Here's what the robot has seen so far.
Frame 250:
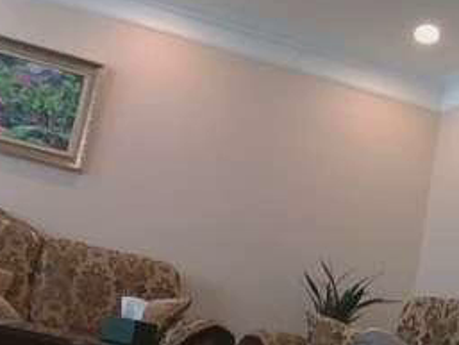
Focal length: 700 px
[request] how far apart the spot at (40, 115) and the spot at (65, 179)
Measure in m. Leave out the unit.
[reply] 0.38
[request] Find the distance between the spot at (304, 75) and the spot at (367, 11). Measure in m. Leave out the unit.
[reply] 0.57
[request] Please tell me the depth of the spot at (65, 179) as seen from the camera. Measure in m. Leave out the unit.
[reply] 3.79
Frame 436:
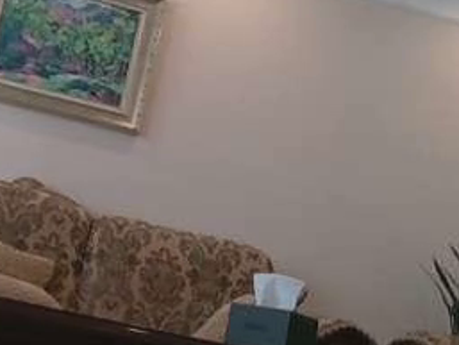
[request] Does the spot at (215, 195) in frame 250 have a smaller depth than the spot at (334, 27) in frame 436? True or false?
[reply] false
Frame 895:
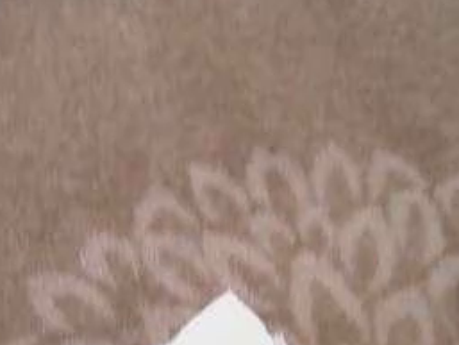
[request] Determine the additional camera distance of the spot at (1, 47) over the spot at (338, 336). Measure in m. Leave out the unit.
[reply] 0.10
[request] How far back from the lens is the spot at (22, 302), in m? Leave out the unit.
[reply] 0.40
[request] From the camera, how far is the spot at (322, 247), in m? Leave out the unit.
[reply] 0.46
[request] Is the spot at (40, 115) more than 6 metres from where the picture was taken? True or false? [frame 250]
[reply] false
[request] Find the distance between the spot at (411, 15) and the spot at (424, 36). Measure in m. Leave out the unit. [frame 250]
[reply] 0.23
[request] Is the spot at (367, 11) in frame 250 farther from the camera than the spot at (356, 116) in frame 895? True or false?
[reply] true
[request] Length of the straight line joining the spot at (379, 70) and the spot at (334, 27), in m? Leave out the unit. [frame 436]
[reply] 0.29
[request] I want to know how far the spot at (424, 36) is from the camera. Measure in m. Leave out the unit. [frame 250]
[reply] 4.24
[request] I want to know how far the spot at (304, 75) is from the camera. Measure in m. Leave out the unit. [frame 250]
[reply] 4.47
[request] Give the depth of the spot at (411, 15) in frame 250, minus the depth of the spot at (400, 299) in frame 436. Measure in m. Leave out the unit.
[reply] 0.75
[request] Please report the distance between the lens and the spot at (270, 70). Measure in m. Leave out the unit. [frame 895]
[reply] 0.55
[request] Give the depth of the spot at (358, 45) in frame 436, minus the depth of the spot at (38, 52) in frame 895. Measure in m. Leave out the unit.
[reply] 2.96
